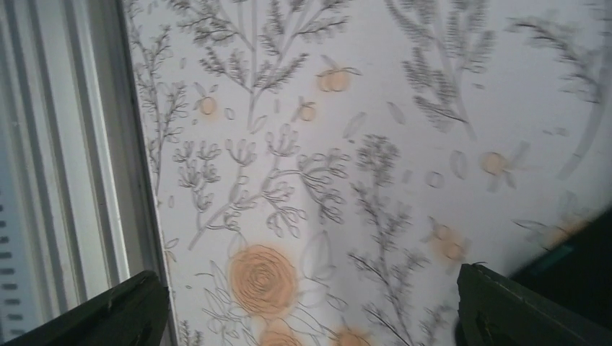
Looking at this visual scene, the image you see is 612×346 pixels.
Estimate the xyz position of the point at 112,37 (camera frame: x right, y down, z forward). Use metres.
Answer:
(-0.114, -0.081, 0.180)

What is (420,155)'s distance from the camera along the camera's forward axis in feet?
0.43

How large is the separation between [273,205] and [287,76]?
63 mm

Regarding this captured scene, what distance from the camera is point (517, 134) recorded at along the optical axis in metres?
0.12

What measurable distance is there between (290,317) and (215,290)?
1.78 inches

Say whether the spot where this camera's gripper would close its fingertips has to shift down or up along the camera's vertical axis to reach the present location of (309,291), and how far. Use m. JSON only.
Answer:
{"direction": "down", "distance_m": 0.024}

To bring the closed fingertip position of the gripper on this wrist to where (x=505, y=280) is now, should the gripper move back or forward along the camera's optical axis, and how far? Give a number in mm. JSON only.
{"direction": "back", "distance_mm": 19}

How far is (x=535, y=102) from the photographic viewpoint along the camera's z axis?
0.388ft

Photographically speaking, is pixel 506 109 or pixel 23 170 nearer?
pixel 506 109

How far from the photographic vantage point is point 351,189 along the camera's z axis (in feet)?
0.47

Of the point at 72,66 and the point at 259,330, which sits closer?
the point at 259,330

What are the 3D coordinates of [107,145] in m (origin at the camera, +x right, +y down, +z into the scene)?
(-0.120, -0.018, 0.184)

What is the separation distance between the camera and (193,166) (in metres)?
0.17

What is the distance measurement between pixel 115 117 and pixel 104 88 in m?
0.02

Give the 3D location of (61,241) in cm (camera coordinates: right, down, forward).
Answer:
(-16.0, 4.3, 20.0)

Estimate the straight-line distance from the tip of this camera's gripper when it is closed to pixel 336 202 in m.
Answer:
0.06

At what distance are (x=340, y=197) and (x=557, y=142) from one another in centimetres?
8.8

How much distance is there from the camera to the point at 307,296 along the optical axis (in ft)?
0.51

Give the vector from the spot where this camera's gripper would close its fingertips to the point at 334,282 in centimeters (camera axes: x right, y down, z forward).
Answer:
(1.1, 1.7, 5.4)

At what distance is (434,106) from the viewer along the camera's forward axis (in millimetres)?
129

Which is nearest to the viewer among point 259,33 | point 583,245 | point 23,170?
point 583,245

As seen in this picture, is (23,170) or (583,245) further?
(23,170)

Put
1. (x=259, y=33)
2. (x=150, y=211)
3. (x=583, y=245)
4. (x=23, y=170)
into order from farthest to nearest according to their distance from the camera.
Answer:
(x=23, y=170), (x=150, y=211), (x=259, y=33), (x=583, y=245)

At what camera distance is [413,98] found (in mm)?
131

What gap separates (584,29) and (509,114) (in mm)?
37

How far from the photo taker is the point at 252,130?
156 millimetres

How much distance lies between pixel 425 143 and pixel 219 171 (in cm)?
10.2
